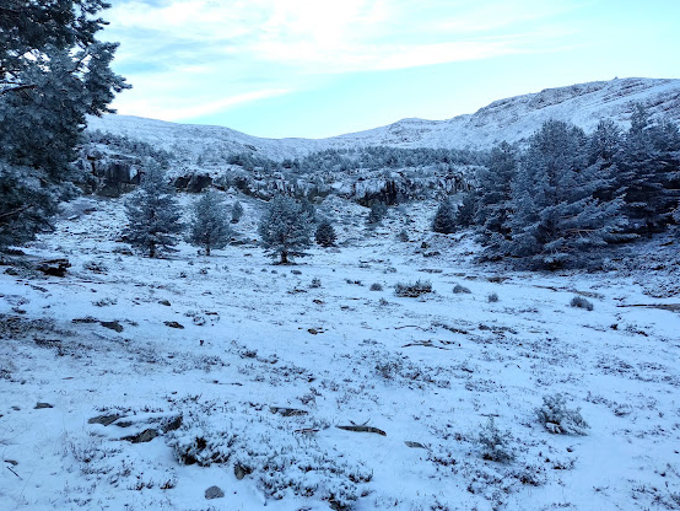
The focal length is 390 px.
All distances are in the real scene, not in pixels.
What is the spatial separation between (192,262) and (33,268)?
40.4 ft

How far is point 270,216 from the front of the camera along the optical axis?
3153cm

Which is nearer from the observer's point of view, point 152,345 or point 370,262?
point 152,345

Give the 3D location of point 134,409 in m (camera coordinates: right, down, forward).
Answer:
(-2.87, 2.14, 5.48)

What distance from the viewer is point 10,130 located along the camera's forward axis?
5.93m

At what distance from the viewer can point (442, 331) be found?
41.6 ft

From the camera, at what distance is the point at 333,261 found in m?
34.2

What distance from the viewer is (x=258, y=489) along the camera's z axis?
166 inches

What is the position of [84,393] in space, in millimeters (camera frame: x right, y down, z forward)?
(-3819, 2051, 5837)

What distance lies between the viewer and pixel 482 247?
34050 millimetres

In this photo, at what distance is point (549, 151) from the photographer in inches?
1102

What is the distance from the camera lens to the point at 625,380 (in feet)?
29.0

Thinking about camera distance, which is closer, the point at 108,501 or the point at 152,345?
the point at 108,501

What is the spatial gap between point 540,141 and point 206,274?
25800 millimetres

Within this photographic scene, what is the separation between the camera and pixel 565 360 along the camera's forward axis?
10.2 m

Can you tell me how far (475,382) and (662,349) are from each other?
6597mm

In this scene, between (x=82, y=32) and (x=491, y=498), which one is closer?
(x=491, y=498)

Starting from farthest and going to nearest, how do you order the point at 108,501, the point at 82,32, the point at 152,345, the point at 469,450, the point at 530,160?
the point at 530,160 > the point at 152,345 > the point at 82,32 > the point at 469,450 > the point at 108,501

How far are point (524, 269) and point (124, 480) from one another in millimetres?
27181

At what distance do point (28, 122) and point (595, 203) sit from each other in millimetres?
28849

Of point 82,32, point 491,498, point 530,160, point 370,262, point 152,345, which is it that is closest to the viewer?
point 491,498

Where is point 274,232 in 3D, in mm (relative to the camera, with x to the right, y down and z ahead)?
(-5286, -1864, 31041)

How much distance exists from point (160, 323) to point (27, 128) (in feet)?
19.6
